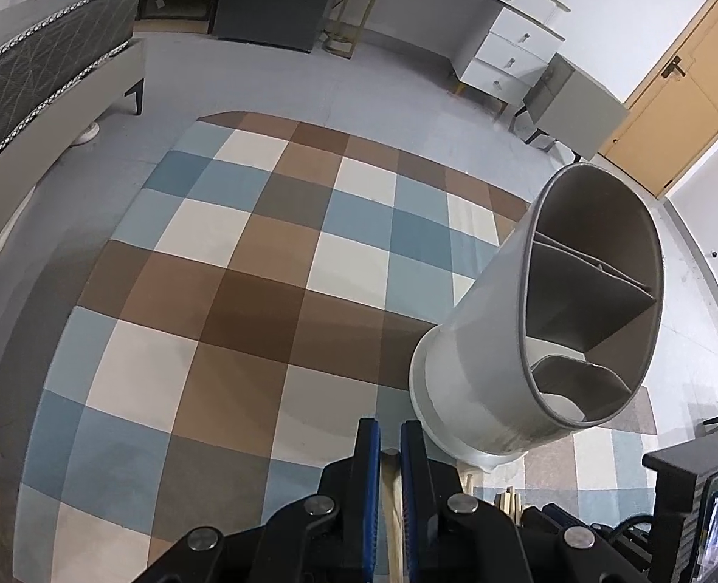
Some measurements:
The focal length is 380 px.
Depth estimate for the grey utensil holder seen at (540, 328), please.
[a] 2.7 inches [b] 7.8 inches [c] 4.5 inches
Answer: [b] 7.8 inches
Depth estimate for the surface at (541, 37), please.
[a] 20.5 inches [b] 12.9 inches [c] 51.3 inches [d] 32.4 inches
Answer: [c] 51.3 inches
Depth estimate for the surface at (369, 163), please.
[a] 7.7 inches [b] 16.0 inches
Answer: [b] 16.0 inches
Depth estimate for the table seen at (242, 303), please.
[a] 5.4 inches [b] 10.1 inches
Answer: [b] 10.1 inches
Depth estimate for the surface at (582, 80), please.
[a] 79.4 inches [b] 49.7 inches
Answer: [b] 49.7 inches
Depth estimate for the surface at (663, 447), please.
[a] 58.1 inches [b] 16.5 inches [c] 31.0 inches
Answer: [c] 31.0 inches
